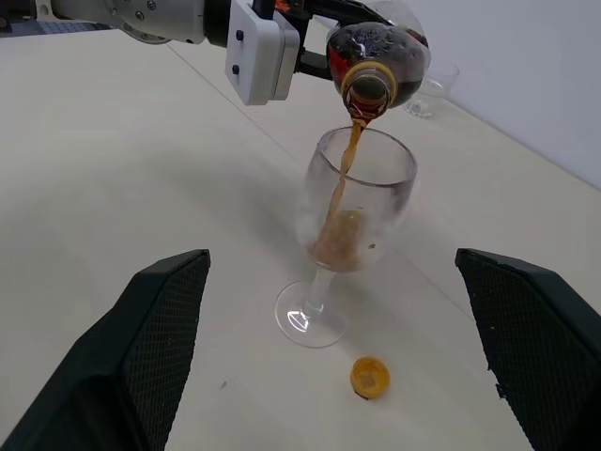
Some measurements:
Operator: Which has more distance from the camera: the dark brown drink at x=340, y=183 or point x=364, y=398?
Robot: point x=364, y=398
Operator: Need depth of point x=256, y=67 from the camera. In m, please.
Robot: about 0.216 m
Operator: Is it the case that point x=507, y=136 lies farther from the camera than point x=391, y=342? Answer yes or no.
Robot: yes
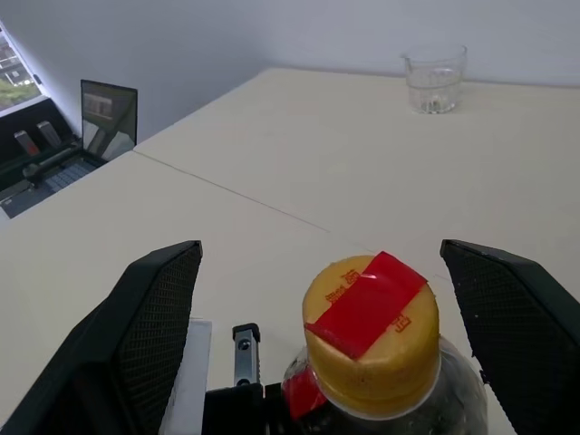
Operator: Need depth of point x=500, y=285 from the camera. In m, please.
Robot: about 0.077 m
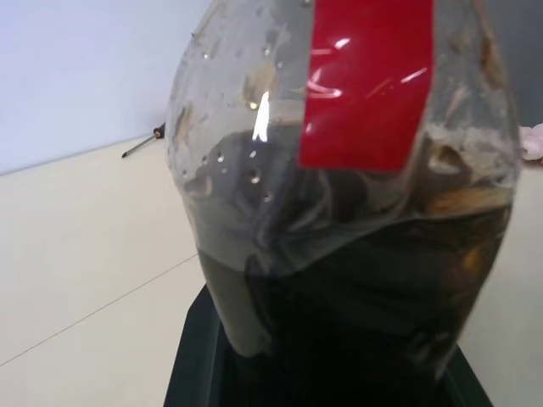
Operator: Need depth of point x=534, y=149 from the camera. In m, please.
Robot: about 0.347 m
